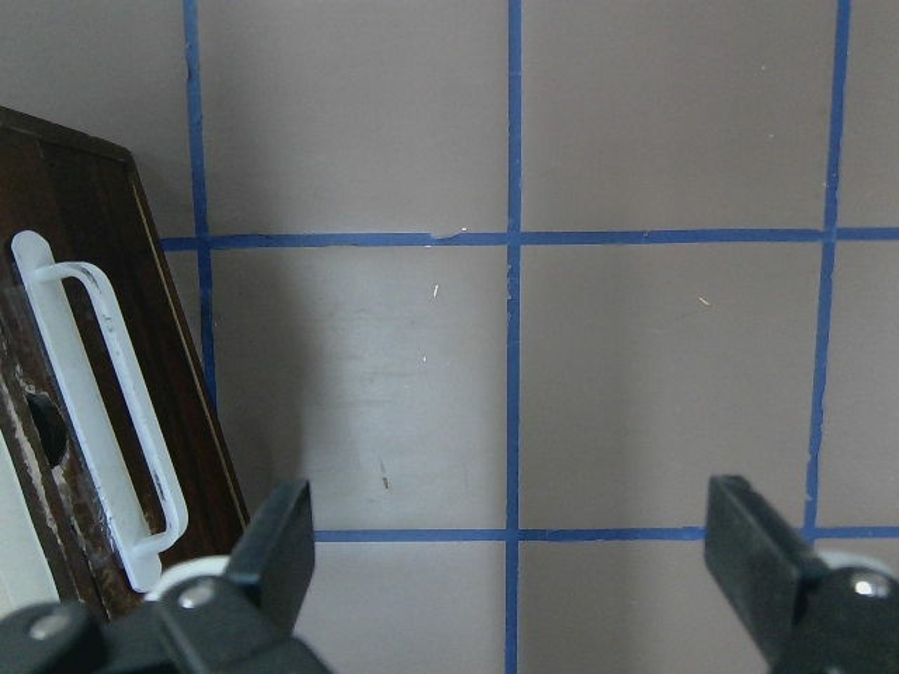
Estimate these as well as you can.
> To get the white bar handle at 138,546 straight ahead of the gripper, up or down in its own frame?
down
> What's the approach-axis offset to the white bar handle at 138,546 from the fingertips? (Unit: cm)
approx. 17.2 cm
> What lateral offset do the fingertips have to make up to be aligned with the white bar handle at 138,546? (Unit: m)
0.190 m to the left
